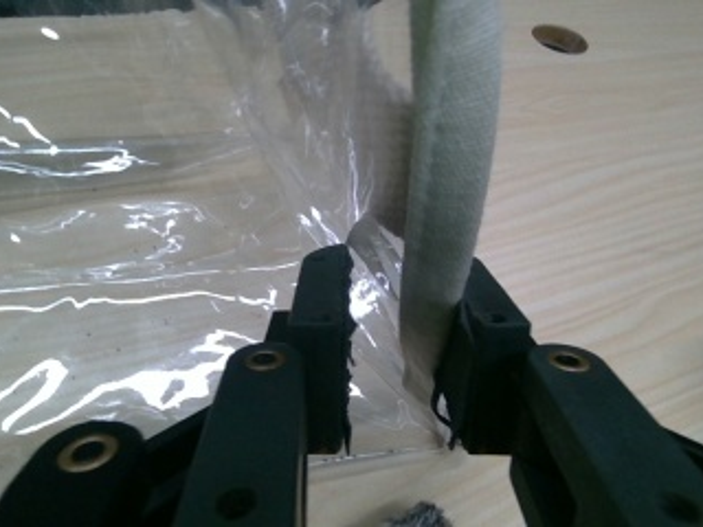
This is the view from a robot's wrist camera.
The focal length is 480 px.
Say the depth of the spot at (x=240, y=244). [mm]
241
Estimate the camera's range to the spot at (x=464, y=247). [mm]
81
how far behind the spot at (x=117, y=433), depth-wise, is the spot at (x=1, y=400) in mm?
122
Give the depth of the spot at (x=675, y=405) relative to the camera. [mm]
219
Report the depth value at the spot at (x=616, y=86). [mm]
381
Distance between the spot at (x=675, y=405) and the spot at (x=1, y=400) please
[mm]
288
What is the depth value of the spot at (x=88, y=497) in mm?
51
